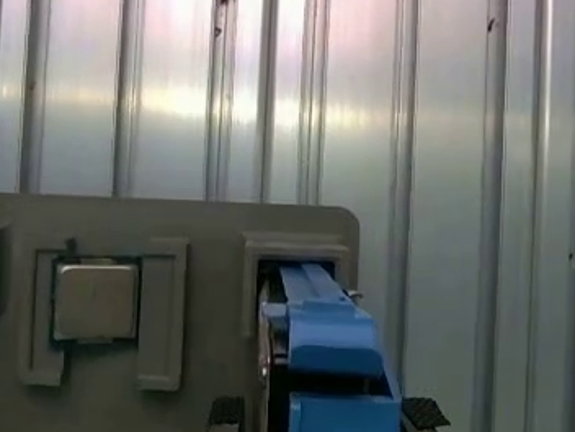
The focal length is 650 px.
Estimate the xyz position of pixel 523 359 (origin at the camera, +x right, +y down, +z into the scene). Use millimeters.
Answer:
(102, 62, 286)

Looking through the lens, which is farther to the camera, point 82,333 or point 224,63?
point 224,63

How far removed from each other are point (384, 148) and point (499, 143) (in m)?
0.051

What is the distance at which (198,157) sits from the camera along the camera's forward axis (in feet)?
0.910

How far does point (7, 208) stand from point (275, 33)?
5.32 inches

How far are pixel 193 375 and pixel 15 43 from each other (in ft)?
0.529

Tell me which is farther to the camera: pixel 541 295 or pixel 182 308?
pixel 541 295

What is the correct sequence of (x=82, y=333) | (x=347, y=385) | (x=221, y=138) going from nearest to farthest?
1. (x=347, y=385)
2. (x=82, y=333)
3. (x=221, y=138)

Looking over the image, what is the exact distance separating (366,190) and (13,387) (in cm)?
16.8

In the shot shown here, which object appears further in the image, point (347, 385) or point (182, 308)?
point (182, 308)

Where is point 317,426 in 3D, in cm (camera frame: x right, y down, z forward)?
(0.5, 3.8, 12.0)

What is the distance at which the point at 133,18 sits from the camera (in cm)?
27.7

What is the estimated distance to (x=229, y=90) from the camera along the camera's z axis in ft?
0.916

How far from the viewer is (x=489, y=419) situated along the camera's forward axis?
0.939 ft

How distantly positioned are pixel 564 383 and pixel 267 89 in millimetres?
182

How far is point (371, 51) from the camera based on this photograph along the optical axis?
0.918 feet

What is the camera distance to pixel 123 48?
0.908 feet

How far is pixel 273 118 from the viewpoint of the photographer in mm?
279

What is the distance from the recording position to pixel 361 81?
28.0 cm

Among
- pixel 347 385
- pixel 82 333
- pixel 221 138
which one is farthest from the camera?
pixel 221 138

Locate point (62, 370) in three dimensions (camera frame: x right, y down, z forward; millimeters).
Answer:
(-90, 61, 261)

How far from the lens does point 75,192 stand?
27.5 centimetres

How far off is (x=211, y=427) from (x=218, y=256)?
0.449 ft
